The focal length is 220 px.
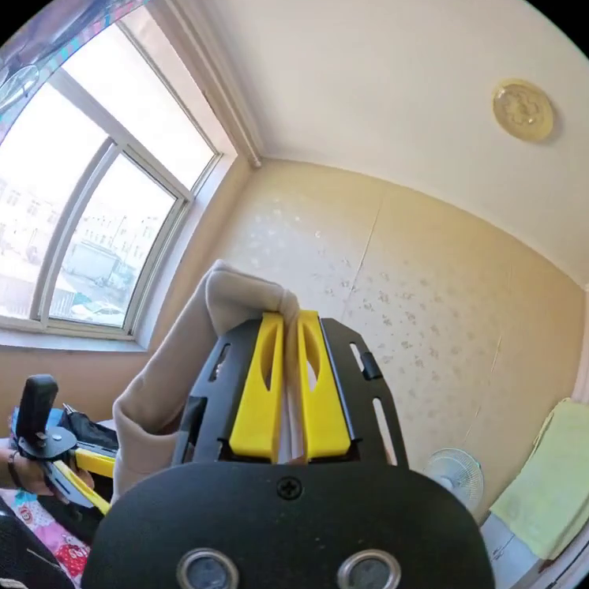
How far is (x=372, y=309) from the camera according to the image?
1488 millimetres

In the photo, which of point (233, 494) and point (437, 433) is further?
point (437, 433)

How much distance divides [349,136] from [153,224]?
5.479 feet

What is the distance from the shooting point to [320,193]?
178.4 centimetres

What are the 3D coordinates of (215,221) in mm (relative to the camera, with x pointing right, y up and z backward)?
(-678, 647, -1806)

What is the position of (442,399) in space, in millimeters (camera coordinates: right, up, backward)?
(1061, -715, -1240)

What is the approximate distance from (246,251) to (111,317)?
120.4cm

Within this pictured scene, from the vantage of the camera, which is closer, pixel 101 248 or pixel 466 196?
pixel 101 248

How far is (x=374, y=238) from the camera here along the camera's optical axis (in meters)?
1.60

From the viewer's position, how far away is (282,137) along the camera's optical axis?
1.75 m

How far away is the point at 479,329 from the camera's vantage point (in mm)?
1291

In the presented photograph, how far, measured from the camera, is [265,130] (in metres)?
1.73

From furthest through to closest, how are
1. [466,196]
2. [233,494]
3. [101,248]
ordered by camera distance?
[466,196]
[101,248]
[233,494]

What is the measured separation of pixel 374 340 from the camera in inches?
56.43

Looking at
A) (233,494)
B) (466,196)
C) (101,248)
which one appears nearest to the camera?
(233,494)

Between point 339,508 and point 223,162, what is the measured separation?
2.21 meters

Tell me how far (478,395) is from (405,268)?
43.88 inches

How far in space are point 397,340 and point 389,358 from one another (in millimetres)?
136

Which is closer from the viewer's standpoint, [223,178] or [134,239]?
[134,239]

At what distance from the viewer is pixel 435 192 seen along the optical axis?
154.8 cm

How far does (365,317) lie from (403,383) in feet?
1.73

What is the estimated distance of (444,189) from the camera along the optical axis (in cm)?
147.9

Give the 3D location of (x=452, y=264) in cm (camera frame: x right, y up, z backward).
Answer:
(120.1, 25.6, -143.8)
